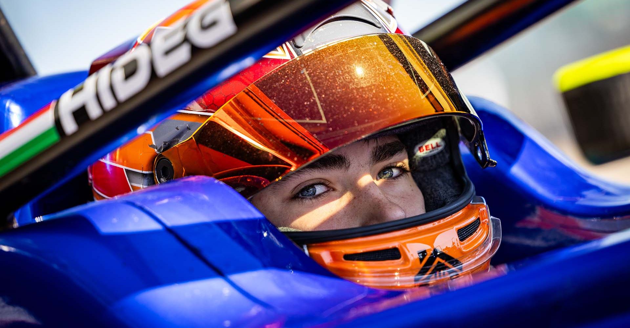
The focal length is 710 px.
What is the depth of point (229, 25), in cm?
37.0
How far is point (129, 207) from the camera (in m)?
0.446
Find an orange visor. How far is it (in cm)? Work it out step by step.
Pixel: (325, 109)
Edge pixels: (156, 160), (449, 74)
Size in pixels = √((449 − 156)² + (160 − 74)²) = 305 px
True size ≈ 21.9 cm
Depth = focal length × true size ÷ size in pixels = 710 × 21.9 ÷ 305 = 51.0 cm
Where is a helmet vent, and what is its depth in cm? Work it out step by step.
Pixel: (375, 255)
Edge pixels: (343, 257), (399, 253)
Size in pixels = √((399 − 343)² + (257 − 253)²) = 56 px
True size ≈ 3.9 cm
Depth = focal length × true size ÷ size in pixels = 710 × 3.9 ÷ 56 = 49.4 cm
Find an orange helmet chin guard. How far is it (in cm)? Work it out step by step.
Pixel: (416, 250)
Edge pixels: (320, 264), (499, 237)
Size in pixels = √((499 − 320)² + (264 − 237)²) = 181 px
True size ≈ 12.7 cm
Depth = focal length × true size ÷ size in pixels = 710 × 12.7 ÷ 181 = 49.8 cm
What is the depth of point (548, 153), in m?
0.742
